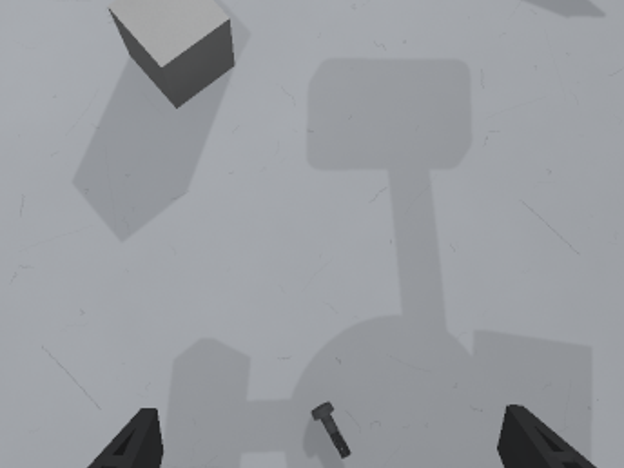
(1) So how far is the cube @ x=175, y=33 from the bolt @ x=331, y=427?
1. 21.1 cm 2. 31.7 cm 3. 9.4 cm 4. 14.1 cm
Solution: 4
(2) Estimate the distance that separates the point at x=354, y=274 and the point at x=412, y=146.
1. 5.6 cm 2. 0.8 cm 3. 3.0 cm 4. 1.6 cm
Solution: 1
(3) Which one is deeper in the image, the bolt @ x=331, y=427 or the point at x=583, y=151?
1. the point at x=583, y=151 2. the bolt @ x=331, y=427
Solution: 1
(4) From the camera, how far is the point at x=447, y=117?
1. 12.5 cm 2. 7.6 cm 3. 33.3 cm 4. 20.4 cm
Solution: 4
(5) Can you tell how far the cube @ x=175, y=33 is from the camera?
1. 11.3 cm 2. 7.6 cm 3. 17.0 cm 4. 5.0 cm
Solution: 3
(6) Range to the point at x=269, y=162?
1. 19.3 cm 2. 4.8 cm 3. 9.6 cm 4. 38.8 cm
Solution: 1
